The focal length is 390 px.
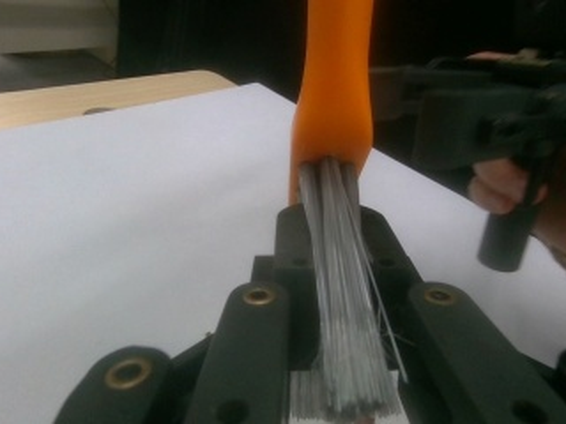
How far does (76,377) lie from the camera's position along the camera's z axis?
7.82 inches

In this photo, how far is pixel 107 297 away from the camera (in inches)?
9.42

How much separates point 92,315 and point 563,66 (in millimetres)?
269

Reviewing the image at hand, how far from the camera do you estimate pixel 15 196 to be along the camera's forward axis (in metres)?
0.281

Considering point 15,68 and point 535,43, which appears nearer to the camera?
point 535,43

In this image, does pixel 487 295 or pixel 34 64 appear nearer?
pixel 487 295

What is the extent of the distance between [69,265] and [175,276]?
67mm

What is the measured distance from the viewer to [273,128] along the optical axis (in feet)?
1.622

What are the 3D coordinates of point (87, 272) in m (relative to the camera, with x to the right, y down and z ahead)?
(-0.126, 0.039, 0.249)

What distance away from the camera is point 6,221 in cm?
26.2

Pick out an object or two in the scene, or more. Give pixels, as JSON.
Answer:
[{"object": "handle", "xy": [333, 87]}, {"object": "bristles", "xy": [342, 292]}]

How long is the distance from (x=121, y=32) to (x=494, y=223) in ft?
4.950

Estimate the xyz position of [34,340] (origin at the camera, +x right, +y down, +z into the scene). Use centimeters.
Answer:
(-13.3, 6.9, 20.7)

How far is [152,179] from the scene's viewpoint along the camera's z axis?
1.124 feet

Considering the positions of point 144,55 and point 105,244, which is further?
point 144,55

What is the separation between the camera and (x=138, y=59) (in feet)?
4.640

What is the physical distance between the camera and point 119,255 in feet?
0.878

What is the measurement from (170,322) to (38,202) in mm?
141
